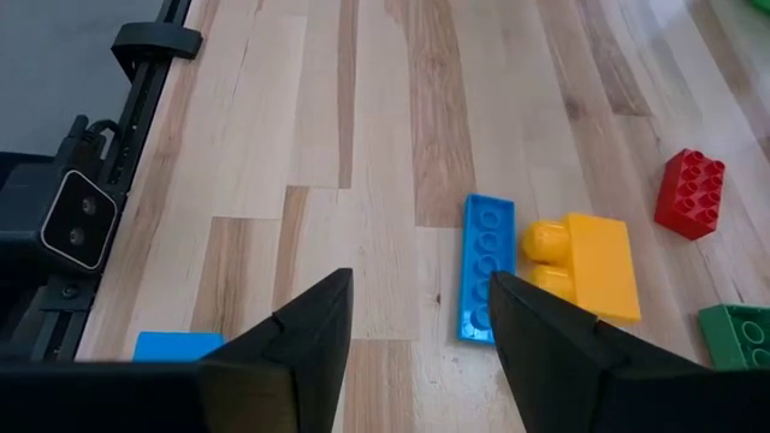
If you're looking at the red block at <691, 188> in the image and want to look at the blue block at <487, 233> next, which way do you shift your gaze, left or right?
Left
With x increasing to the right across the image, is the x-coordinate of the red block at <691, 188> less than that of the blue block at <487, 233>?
No
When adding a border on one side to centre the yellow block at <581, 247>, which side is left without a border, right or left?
Left
